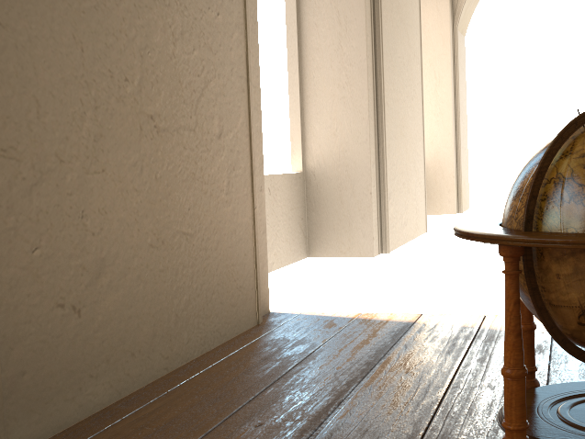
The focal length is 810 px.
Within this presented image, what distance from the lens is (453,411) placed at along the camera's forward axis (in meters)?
4.00

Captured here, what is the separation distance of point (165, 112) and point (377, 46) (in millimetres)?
6228

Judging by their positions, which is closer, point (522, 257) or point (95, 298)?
point (522, 257)

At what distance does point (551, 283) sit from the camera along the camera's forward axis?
281 cm

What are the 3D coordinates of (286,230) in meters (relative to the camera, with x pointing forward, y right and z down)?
(10.12, -0.06, 0.13)

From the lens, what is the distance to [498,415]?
10.6 ft

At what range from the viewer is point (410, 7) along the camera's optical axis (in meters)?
12.8

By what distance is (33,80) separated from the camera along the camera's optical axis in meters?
3.85

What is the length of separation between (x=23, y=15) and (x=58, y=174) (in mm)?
757

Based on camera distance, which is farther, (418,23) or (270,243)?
(418,23)

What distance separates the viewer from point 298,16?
10.6 m

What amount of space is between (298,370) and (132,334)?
102cm

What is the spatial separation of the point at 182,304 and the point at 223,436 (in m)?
1.55

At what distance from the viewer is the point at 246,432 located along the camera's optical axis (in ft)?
12.7

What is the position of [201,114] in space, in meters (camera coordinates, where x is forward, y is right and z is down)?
(5.55, -0.61, -0.71)

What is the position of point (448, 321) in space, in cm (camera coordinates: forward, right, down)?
(619, 120, 78)

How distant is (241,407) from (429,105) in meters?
14.6

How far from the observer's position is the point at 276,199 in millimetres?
9792

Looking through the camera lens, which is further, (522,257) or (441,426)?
(441,426)

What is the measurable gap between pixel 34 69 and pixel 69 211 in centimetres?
71

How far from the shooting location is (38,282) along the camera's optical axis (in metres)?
3.87

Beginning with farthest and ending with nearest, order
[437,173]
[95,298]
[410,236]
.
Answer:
[437,173], [410,236], [95,298]

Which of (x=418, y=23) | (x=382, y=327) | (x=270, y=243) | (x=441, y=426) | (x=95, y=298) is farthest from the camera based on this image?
(x=418, y=23)
